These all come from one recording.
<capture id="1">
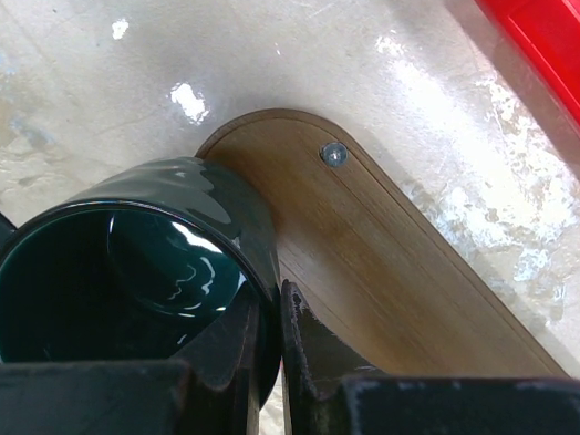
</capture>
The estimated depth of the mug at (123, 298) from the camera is 177 millimetres.
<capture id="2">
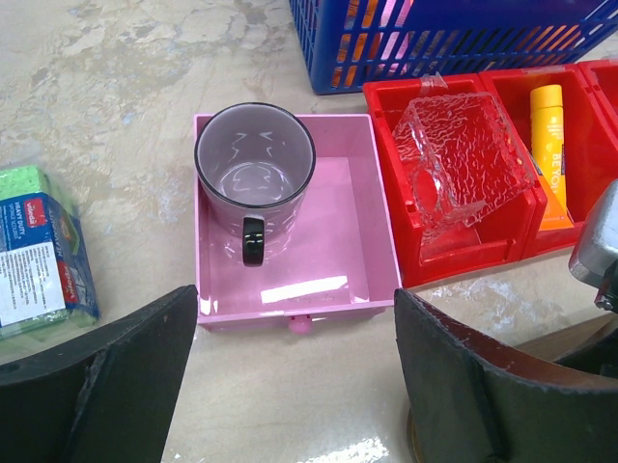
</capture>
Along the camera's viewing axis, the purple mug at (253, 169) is 351 millimetres out.
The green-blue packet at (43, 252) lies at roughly 256 millimetres from the camera.
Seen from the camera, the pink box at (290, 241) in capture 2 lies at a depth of 351 millimetres.
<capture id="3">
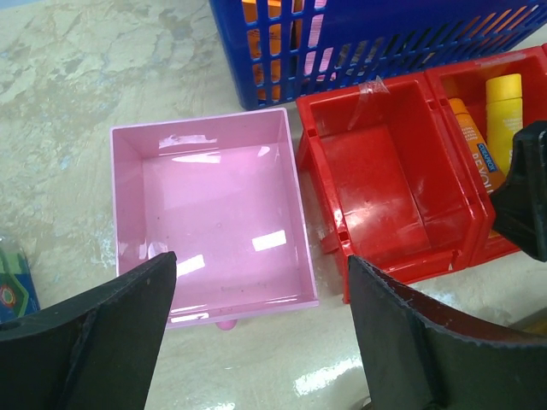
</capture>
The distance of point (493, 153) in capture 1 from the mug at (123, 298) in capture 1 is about 191 millimetres.
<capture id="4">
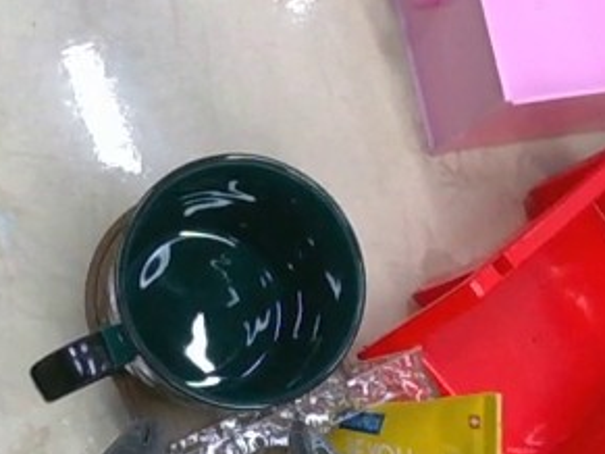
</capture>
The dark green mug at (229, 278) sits 355 millimetres from the camera.
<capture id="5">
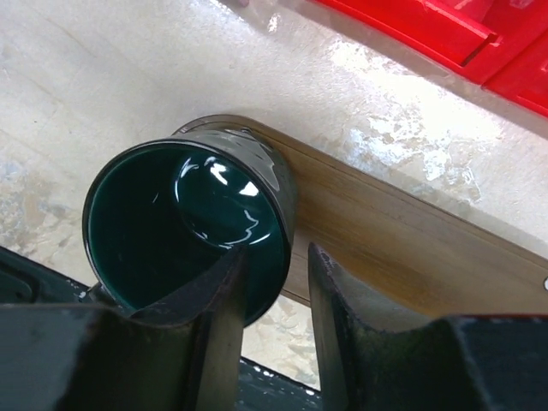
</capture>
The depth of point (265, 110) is 227 millimetres.
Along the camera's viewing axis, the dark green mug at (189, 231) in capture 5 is 201 millimetres out.
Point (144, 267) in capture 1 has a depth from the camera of 181 millimetres.
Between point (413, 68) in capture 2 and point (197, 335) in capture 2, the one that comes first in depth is point (197, 335) in capture 2.
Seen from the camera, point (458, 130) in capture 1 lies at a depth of 225 millimetres.
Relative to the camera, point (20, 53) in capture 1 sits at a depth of 234 millimetres.
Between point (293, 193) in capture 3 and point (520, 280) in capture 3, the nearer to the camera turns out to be point (293, 193) in capture 3.
